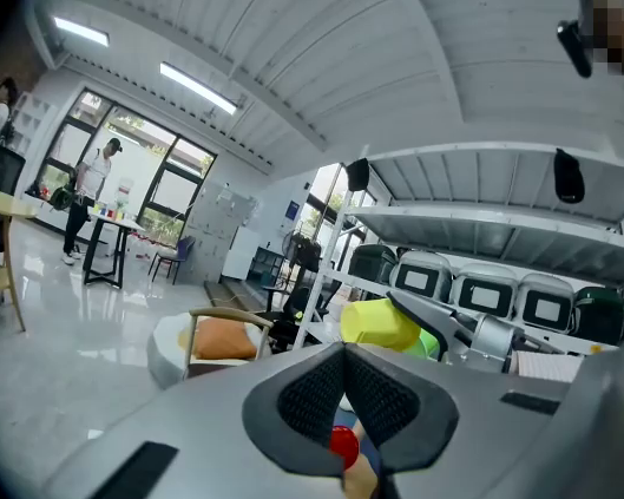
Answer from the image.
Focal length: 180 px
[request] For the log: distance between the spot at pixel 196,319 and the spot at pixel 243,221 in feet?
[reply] 10.1
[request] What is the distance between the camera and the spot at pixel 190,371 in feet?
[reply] 2.1
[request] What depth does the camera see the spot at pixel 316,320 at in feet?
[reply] 3.8
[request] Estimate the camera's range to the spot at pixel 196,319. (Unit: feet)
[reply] 2.2
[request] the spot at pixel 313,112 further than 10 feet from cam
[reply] nope
